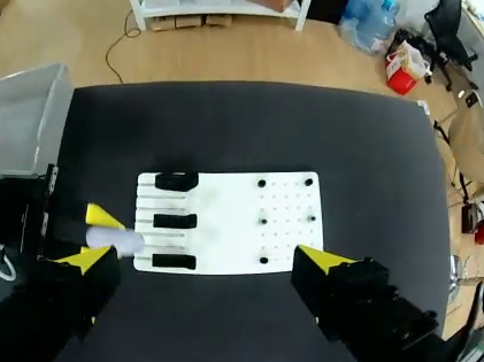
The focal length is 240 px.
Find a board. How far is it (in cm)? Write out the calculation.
Location: (228, 223)
Edge pixels: (227, 173), (228, 274)
Apparent span = sqrt((228 - 227)^2 + (274 - 173)^2) = 101 px
True span: about 15.8 cm
Distance from the camera = focal length * true span / apparent span = 240 * 15.8 / 101 = 37.5 cm
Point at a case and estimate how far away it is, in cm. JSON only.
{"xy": [115, 239], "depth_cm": 19.5}
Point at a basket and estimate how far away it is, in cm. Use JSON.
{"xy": [10, 121], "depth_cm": 44.7}
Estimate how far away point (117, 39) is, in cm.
151.7
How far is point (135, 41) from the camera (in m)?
1.496
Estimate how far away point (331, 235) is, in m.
0.353
